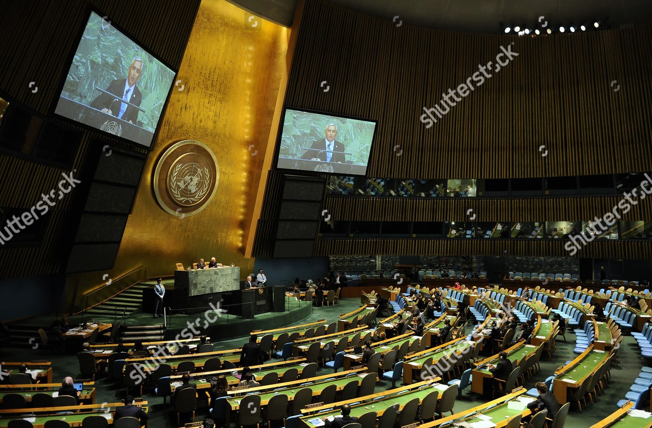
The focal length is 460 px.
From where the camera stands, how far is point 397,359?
1044 cm

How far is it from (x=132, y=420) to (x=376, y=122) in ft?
56.2

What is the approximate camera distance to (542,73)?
2173cm

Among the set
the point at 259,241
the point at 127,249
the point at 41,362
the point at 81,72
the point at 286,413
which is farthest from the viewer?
the point at 259,241

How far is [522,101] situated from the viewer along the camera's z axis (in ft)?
72.6

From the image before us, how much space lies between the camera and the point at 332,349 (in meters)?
10.8

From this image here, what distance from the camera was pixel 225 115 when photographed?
19297mm

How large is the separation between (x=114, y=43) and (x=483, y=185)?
18.3m

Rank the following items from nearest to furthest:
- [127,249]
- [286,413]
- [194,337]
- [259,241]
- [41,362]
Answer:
[286,413] < [41,362] < [194,337] < [127,249] < [259,241]

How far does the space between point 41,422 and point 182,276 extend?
27.2ft

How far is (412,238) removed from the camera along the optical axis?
77.3ft

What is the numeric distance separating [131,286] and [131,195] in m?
4.40

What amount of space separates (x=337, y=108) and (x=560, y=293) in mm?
12201

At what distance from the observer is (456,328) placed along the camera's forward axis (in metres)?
13.1

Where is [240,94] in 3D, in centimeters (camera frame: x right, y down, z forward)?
(-368, -513, 1955)

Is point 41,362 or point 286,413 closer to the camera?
point 286,413

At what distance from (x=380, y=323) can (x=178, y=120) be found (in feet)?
35.6

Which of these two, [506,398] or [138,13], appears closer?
[506,398]

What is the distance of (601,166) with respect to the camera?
21.1 meters

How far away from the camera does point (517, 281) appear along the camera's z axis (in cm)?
2255

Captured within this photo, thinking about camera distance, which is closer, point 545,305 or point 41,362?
point 41,362

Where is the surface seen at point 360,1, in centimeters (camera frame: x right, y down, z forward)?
(152, -932, 2003)

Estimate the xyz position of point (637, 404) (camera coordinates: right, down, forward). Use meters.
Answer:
(5.06, 3.10, 7.42)
